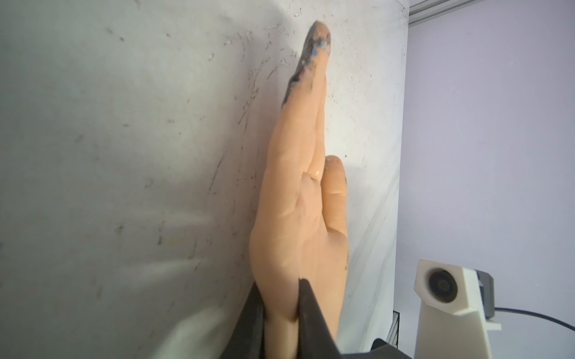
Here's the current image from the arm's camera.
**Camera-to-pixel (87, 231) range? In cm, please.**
Around 6.2 cm.

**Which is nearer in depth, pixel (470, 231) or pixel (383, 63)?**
Pixel (383, 63).

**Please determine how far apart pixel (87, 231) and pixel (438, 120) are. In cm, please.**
Around 63.3 cm.

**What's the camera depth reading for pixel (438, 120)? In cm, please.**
Around 49.2 cm.

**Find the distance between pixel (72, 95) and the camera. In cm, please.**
Around 5.8 cm.

